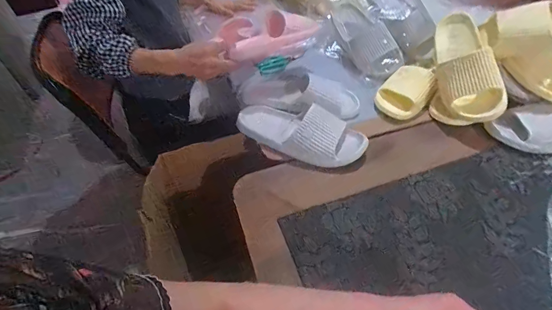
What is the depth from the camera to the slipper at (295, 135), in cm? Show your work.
Opposite edges: (243, 108), (360, 157)
True size across the line of sight ≈ 26.1 cm
Apparent size = sqrt((360 - 243)^2 + (157 - 108)^2) = 127 px
Focal length ≈ 320 px
Depth = focal length * true size / apparent size = 320 * 26.1 / 127 = 65.8 cm
